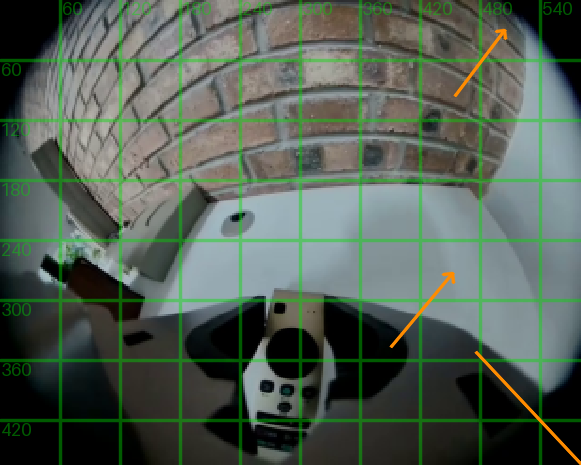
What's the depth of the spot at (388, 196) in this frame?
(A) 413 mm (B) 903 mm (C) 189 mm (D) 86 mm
C
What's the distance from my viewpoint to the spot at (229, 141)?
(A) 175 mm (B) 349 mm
A
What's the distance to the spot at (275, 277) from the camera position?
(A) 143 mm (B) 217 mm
A
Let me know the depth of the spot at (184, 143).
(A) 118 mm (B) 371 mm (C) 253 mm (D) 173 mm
D
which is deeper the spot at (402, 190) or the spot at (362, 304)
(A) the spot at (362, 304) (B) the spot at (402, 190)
B
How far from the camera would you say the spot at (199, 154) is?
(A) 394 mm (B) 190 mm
B
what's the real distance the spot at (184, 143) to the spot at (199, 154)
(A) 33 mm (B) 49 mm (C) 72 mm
A
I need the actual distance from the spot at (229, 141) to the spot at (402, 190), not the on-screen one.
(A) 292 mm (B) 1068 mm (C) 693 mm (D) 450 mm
A
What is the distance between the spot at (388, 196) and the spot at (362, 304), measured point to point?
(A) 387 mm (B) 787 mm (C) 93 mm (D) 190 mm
D
